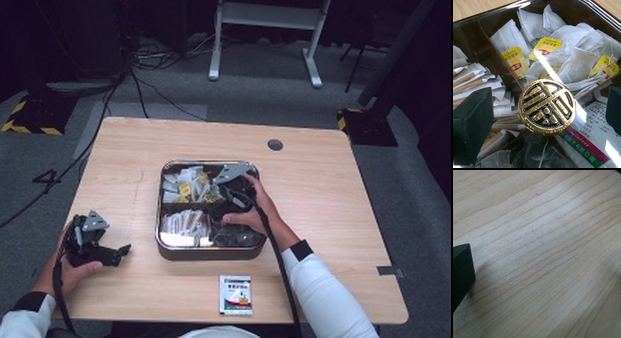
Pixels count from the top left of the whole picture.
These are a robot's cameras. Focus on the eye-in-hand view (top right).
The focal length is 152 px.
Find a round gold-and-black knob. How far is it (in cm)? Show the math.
Position in the image: (547, 106)
Edge pixels: (529, 84), (564, 129)
Apparent size = √((564 - 529)² + (129 - 84)²) = 57 px
True size ≈ 3.3 cm
Distance from the camera = focal length · true size / apparent size = 152 · 3.3 / 57 = 8.8 cm
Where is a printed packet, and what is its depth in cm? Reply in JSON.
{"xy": [594, 140], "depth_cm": 12.1}
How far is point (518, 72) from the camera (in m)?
0.160
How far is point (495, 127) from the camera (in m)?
0.108
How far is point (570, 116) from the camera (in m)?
0.082
